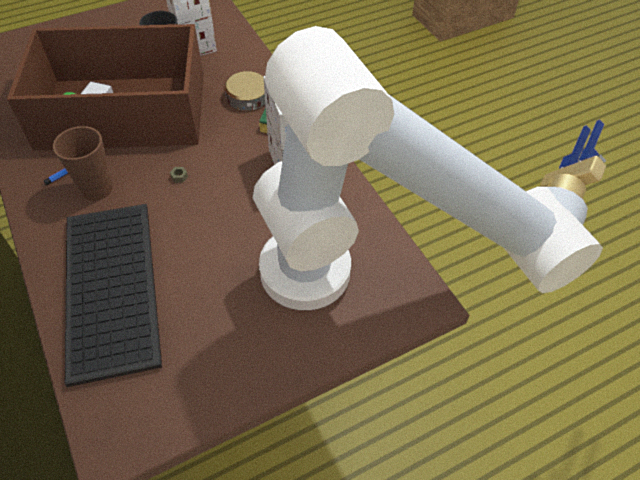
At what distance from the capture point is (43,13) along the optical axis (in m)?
2.697

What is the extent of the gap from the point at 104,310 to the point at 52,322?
80 mm

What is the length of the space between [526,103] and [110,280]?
1.935 m

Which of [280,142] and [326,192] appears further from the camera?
[280,142]

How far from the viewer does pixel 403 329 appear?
0.899 meters

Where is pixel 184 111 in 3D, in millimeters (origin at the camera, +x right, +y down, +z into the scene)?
(-236, -224, 1059)

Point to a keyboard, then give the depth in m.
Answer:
(110, 296), 0.910 m

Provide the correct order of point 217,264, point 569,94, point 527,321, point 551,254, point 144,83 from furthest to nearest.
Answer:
1. point 569,94
2. point 527,321
3. point 144,83
4. point 217,264
5. point 551,254

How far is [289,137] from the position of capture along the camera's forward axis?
2.353 feet

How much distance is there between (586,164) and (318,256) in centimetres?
44.3

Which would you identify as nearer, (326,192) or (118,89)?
(326,192)

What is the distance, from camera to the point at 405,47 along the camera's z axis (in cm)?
258.3

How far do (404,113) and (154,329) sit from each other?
0.469 meters

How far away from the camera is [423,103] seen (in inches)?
93.32

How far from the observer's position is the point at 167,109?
3.454 feet

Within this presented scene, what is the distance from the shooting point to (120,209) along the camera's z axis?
1.011 meters

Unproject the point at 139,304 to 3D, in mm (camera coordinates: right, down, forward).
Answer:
(-269, 96, 903)

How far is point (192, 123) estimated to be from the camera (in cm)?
108.2
